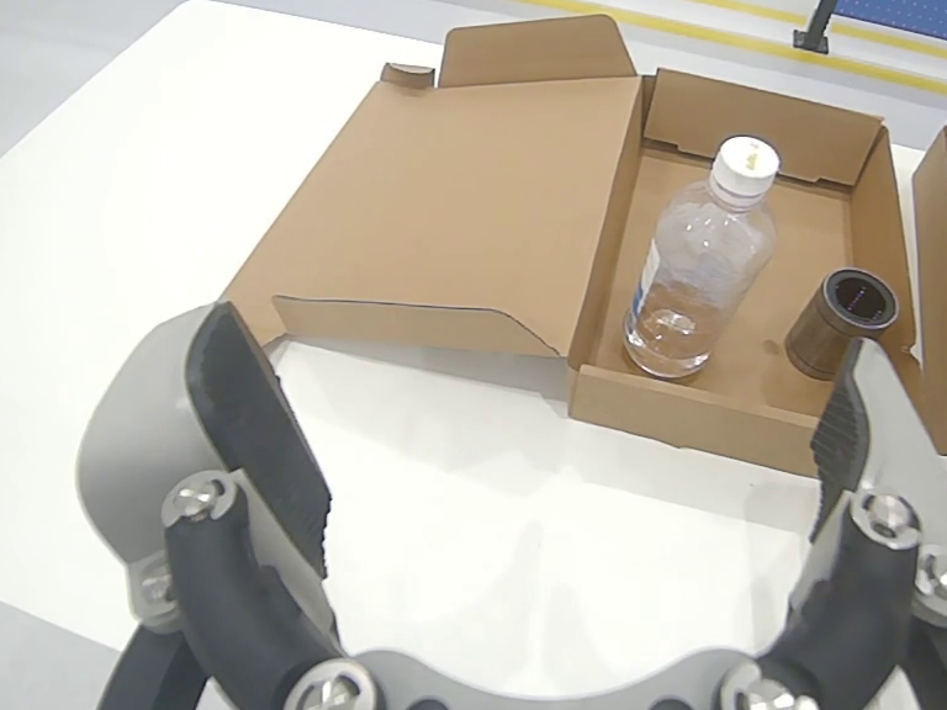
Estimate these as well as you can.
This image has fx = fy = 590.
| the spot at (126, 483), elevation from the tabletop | 28.1 cm. |
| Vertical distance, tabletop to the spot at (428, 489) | 0.0 cm. |
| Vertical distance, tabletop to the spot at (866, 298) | 6.4 cm. |
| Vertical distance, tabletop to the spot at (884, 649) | 29.5 cm. |
